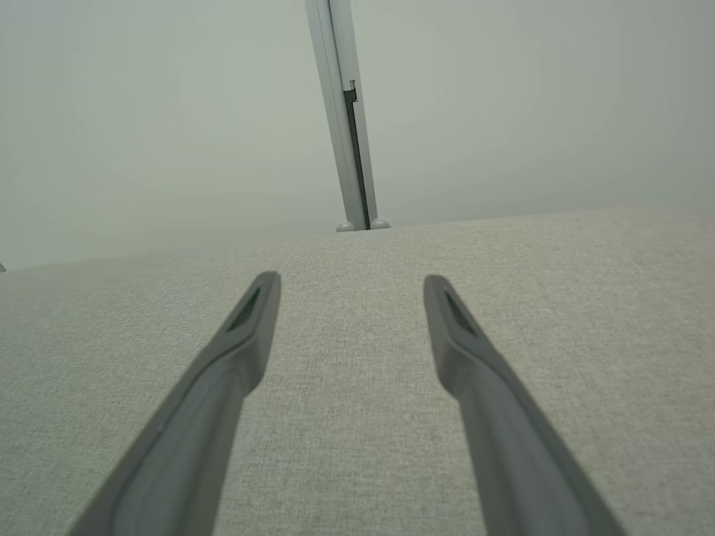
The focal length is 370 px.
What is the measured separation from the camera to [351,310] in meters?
0.295

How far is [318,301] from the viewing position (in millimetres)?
311

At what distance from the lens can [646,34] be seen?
0.514 metres

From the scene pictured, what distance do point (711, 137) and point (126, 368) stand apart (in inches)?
34.19

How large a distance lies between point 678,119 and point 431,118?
0.398 m

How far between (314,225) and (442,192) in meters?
0.267

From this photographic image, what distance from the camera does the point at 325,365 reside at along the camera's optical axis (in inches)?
9.77

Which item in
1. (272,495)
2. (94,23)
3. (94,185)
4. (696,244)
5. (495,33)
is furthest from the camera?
(94,185)

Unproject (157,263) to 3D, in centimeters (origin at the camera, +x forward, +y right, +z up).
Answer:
(45.4, -25.2, 0.6)

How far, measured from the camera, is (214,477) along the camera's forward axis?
65mm

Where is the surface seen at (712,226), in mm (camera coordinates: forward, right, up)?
(342, 346, 40)

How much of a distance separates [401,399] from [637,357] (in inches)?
5.79

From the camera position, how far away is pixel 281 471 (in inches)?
7.59

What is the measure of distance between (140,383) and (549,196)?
688mm

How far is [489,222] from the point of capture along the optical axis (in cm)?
42.4

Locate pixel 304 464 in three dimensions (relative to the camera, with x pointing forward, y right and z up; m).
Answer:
(0.193, -0.028, -0.105)

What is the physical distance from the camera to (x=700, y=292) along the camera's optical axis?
0.852 feet

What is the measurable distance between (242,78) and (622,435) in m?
0.694

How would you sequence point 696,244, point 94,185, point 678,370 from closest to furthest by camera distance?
point 678,370
point 696,244
point 94,185

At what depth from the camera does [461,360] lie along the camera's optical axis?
0.078 metres

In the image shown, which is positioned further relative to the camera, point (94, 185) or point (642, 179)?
point (94, 185)

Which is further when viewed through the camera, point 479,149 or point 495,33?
point 479,149

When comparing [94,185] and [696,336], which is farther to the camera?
[94,185]
